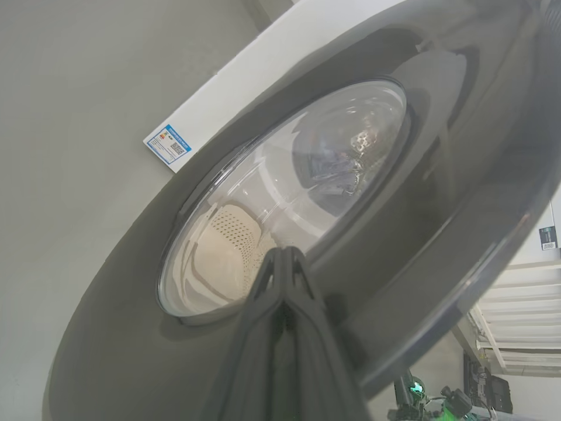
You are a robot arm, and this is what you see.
In camera coordinates, pixel <169, 39> has a depth of 796 millimeters.
From the lens, pixel <89, 102> is about 612 millimeters away.
Pixel <188, 82> sits 806 millimeters from the camera.
The z-distance from the camera to pixel <83, 266> is 537 millimeters.
The difference in camera distance, pixel <121, 196> minus pixel <27, 394>, is 182 millimeters.
